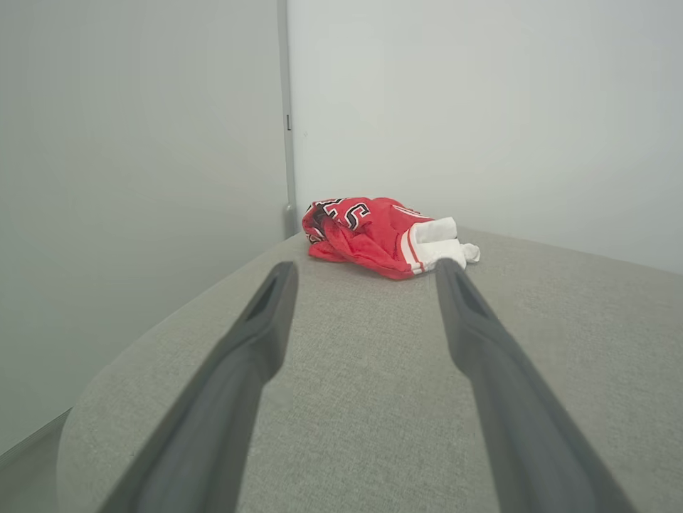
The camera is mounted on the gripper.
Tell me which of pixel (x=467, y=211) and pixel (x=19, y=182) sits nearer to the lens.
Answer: pixel (x=19, y=182)
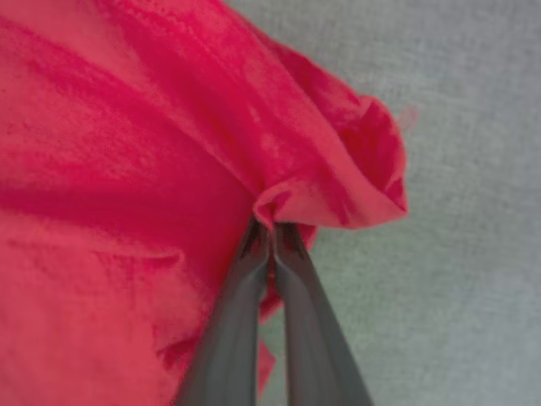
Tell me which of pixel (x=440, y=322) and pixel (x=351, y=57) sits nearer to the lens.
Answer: pixel (x=351, y=57)
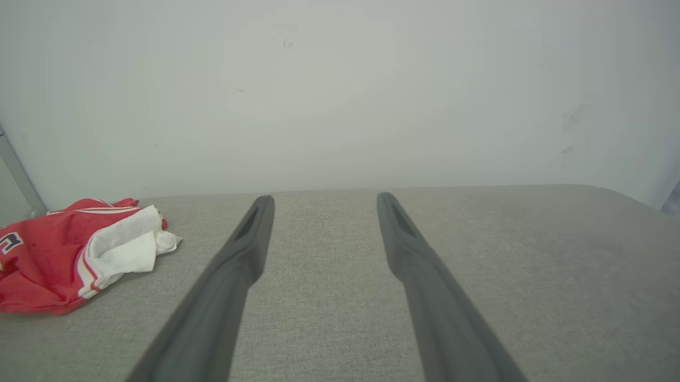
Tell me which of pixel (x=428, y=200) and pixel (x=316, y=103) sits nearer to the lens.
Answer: pixel (x=428, y=200)
